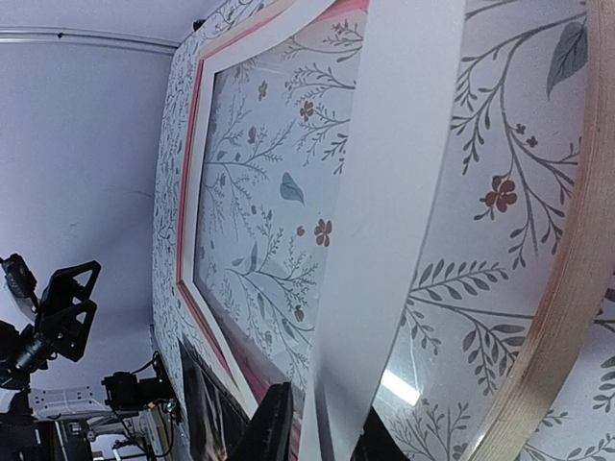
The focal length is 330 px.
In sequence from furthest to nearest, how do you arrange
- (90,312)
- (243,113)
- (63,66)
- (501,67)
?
(63,66)
(90,312)
(243,113)
(501,67)

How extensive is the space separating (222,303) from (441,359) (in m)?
0.25

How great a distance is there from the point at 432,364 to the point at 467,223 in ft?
0.21

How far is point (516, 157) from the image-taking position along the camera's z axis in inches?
3.96

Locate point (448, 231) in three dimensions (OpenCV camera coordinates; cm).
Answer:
(5.7, 0.1, 12.6)

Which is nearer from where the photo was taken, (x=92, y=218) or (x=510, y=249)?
(x=510, y=249)

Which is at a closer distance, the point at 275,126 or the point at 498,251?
the point at 498,251

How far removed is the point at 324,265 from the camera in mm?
193

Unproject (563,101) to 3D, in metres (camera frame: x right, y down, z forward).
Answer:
(0.087, -0.044, 0.083)

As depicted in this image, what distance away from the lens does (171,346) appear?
592 millimetres

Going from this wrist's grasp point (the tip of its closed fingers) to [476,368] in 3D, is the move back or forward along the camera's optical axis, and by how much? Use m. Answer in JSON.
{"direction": "forward", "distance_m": 0.019}

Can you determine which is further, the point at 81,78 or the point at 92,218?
the point at 92,218

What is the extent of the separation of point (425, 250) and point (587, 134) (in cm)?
8.2

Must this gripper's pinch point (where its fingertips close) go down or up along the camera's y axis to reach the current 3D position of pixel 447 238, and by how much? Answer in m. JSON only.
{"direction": "up", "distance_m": 0.048}

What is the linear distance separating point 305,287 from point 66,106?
2.339ft

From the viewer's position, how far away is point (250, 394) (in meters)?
0.28

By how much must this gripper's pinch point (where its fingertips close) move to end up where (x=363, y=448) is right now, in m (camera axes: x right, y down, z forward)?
(0.011, -0.004, -0.033)

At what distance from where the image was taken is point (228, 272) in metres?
0.32

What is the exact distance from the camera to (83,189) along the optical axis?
634 mm

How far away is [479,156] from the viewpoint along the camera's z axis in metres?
0.11

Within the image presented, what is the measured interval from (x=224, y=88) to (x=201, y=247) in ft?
0.62

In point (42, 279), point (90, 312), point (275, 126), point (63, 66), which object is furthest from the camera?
point (42, 279)

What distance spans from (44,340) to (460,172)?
1.481ft

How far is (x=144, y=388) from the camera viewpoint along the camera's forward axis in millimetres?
618

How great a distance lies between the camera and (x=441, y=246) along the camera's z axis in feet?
0.42

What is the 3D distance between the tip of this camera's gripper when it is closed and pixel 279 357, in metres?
0.15

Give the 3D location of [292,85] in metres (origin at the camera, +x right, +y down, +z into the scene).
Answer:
(-0.012, -0.102, 0.219)
